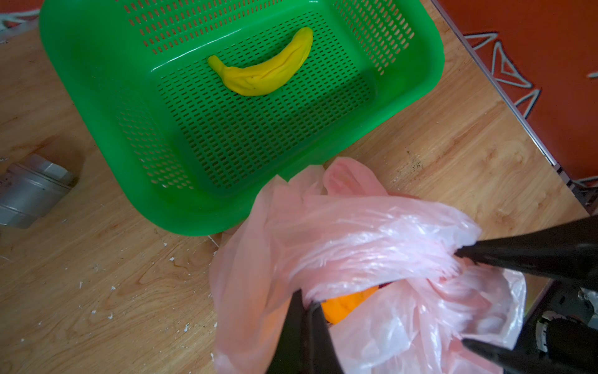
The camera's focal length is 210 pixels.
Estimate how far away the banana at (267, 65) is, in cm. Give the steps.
Physical size ≈ 13.0 cm
Endpoints: (222, 80), (308, 53)
Apparent size = √((308 - 222)² + (80 - 53)²) = 90 px
Distance = focal length × physical size / apparent size = 210 × 13.0 / 90 = 30.3 cm
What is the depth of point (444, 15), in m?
0.424
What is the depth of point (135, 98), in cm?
24.6
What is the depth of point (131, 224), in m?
0.250
